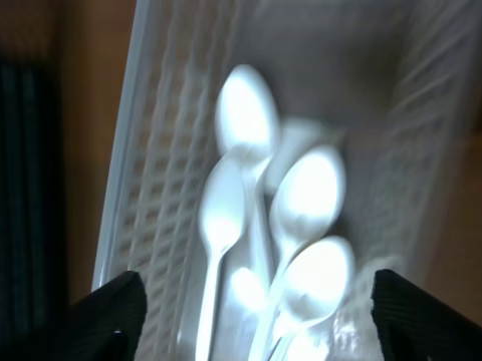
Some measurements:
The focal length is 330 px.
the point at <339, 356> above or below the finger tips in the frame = Below
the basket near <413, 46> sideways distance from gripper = Right: 9 cm
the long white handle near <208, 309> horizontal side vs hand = Left
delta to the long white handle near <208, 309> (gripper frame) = Left: 3 cm / down: 10 cm / forward: 9 cm
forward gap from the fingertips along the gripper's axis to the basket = 13 cm
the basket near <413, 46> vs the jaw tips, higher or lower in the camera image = Higher
